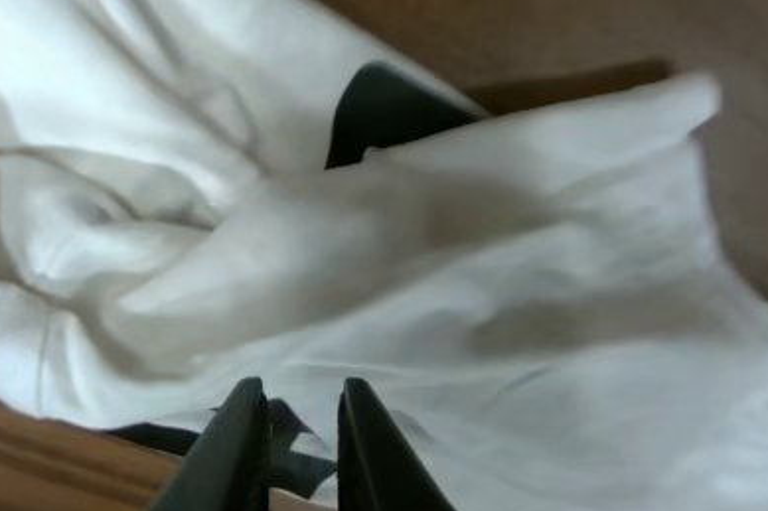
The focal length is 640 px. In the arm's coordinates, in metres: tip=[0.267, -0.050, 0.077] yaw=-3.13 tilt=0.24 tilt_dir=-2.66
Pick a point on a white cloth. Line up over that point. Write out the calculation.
White cloth: pixel (12, 200)
Where the gripper would land: (236, 198)
Error right in the picture ≈ -0.058 m
Error up in the picture ≈ 0.003 m
Picture right, in the arm's axes = (cos(yaw), sin(yaw)) = (cos(-3.13), sin(-3.13)) = (-1.000, -0.012)
Picture up, in the arm's axes = (-sin(yaw), cos(yaw)) = (0.012, -1.000)
Move = error right × picture right + error up × picture up = -0.058 × (-1.000, -0.012) + 0.003 × (0.012, -1.000) = (0.058, -0.002) m
Goal = tip + move = (0.267, -0.050) + (0.058, -0.002) = (0.325, -0.052) m
Distance to move = √(0.058² + (-0.002)²) = 0.058 m
Lined up to begin with (within 0.02 m)? 0.058 ≥ 0.02, so no
